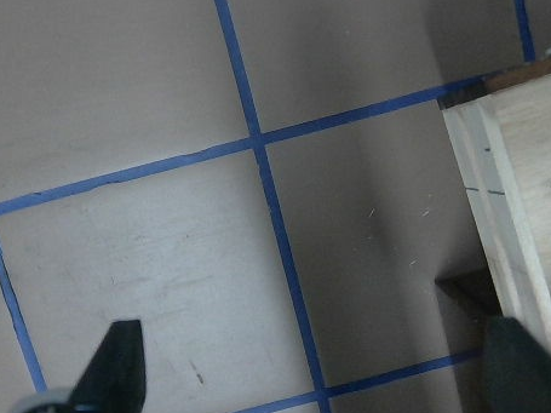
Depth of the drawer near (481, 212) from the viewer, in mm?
Roughly 415 millimetres from the viewpoint.
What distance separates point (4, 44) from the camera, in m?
Its depth is about 0.461 metres.
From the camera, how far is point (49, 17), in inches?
18.1 inches or so.
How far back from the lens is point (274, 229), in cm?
48.6 centimetres from the camera.
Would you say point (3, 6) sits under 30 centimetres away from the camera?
Nope
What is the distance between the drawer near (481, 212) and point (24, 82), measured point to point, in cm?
Straight line: 38.1 centimetres.
